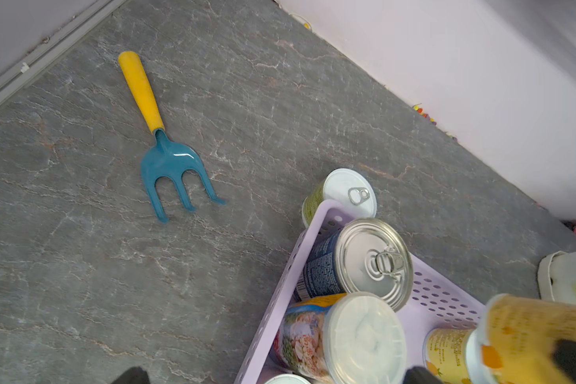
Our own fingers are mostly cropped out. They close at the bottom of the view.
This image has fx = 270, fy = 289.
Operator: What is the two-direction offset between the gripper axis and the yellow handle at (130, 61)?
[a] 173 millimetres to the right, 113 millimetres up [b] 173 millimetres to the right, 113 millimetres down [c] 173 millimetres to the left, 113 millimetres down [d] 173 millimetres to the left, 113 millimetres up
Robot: [d]
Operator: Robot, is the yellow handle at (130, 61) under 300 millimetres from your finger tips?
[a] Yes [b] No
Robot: [b]
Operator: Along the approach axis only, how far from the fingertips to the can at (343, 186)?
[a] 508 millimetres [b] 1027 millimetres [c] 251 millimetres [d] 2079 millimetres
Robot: [c]
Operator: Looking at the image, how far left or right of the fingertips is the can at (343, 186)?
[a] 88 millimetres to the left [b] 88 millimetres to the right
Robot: [b]
